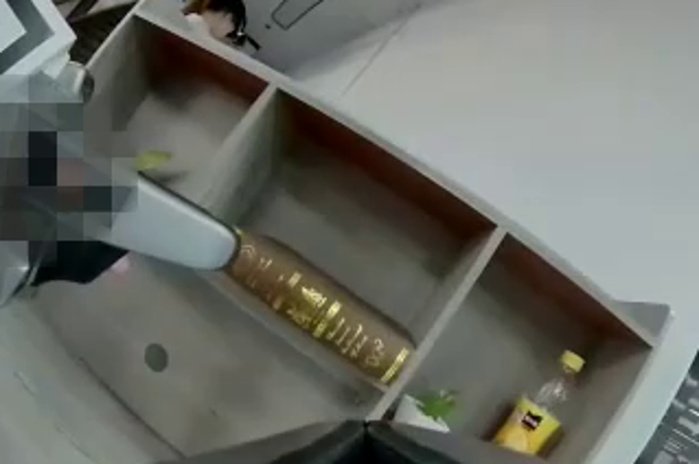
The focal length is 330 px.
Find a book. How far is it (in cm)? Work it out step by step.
Pixel: (318, 305)
Edges: (300, 329), (333, 283)
Size in pixels = sqrt((333 - 300)**2 + (329 - 283)**2) = 57 px
True size ~ 5.5 cm
Depth = focal length * true size / size in pixels = 330 * 5.5 / 57 = 31.8 cm
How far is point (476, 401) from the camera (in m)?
0.454
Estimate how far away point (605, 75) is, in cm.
71.7
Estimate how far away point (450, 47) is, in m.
1.344
